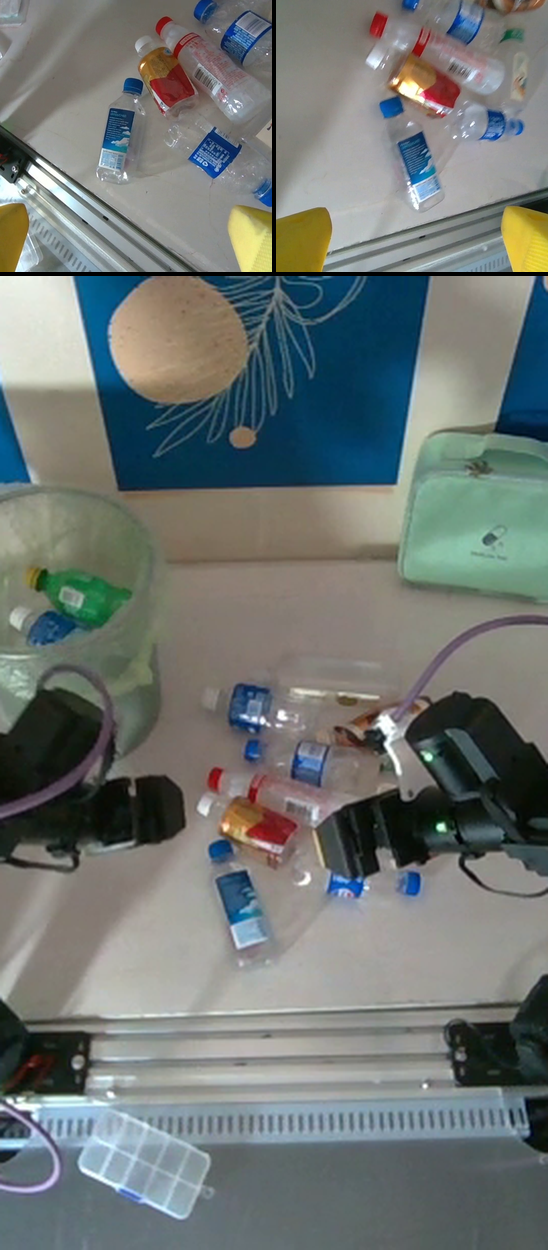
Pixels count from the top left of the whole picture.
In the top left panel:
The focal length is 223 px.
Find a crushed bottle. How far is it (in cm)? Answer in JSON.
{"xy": [223, 156], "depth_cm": 26.6}
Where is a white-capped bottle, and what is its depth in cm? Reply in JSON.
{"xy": [166, 82], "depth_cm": 30.4}
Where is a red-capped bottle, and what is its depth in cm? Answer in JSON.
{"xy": [211, 70], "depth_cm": 28.6}
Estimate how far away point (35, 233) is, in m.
0.424
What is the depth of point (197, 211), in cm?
32.2
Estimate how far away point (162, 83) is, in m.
0.306
